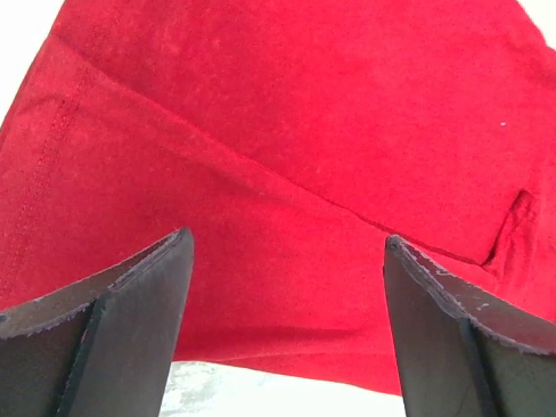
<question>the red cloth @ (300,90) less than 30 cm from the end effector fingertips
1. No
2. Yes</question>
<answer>2.</answer>
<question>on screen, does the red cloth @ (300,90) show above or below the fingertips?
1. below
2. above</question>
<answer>2.</answer>
